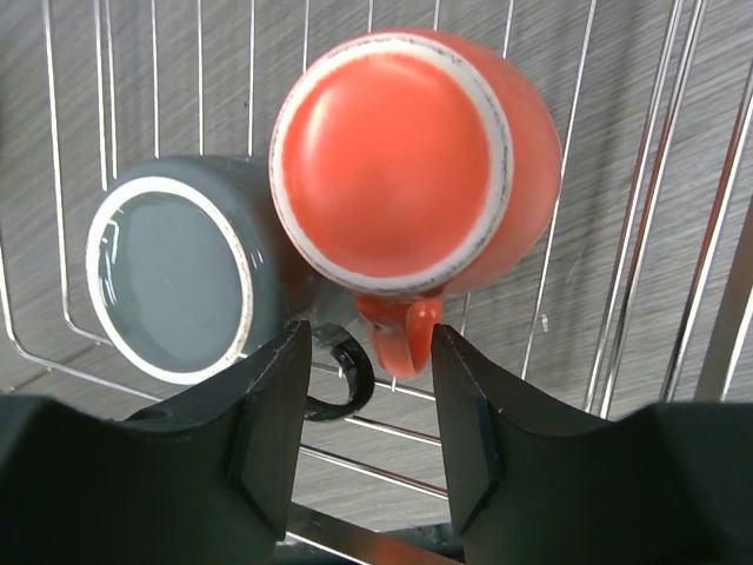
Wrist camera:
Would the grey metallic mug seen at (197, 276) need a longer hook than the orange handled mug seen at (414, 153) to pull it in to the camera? Yes.
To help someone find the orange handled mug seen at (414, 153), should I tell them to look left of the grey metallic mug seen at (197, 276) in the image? No.
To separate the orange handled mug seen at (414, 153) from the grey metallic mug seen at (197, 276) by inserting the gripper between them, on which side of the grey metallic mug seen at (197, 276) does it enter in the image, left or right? Right.
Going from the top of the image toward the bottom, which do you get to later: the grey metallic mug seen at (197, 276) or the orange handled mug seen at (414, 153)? The grey metallic mug.
